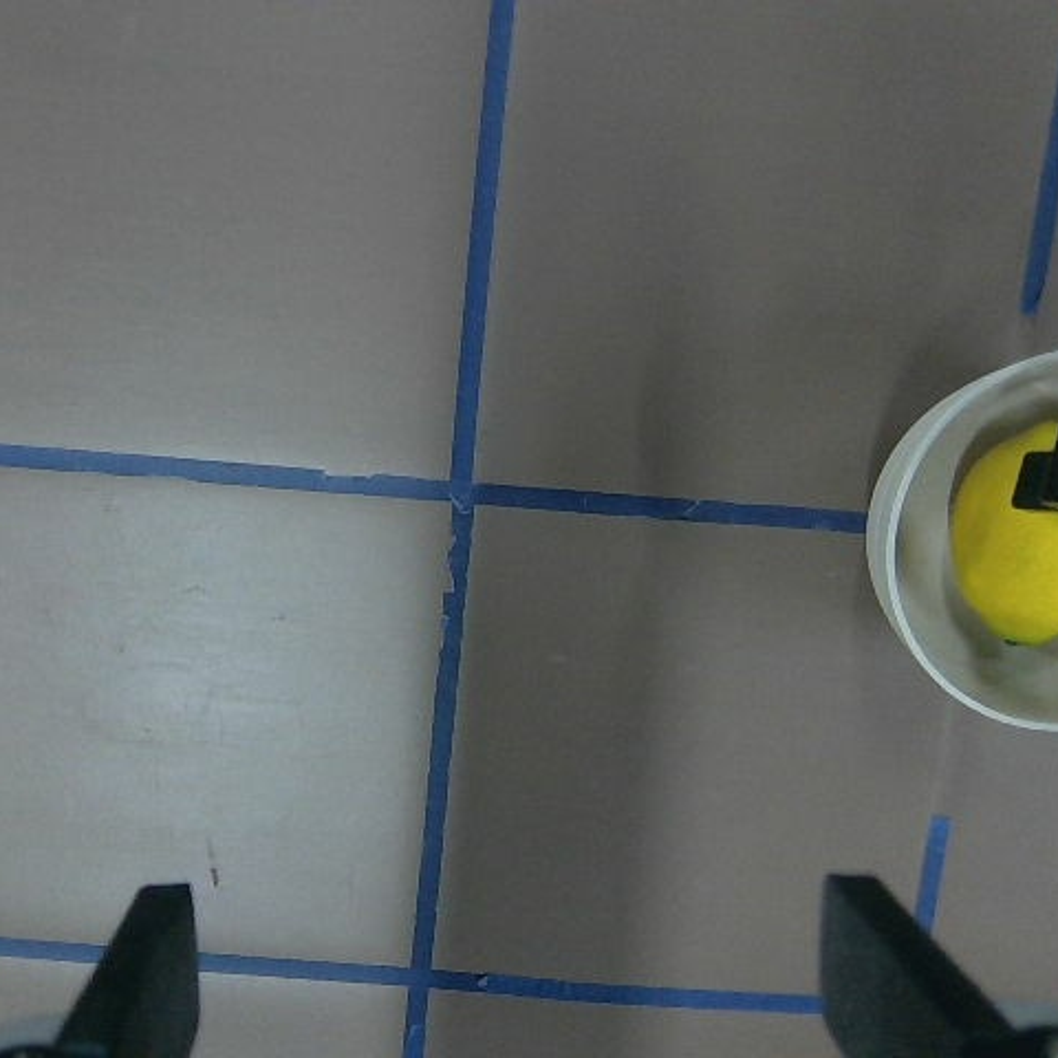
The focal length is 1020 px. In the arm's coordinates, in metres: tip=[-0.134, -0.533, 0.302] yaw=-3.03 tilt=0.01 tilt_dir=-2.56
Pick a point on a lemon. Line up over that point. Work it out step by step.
Lemon: at (1037, 571)
Spot straight below the gripper: (449, 586)
Offset right in the picture ≈ 0.232 m
Offset up in the picture ≈ 0.011 m
Picture right, in the arm's axes = (cos(yaw), sin(yaw)) = (cos(-3.03), sin(-3.03)) = (-0.994, -0.111)
Picture up, in the arm's axes = (-sin(yaw), cos(yaw)) = (0.111, -0.994)
Move = offset right × picture right + offset up × picture up = 0.232 × (-0.994, -0.111) + 0.011 × (0.111, -0.994) = (-0.229, -0.037) m
Goal = tip + move = (-0.134, -0.533) + (-0.229, -0.037) = (-0.363, -0.570) m
Length of the move = √((-0.229)² + (-0.037)²) = 0.232 m
Lined up before the move (within 0.02 m)? 0.232 ≥ 0.02, so no
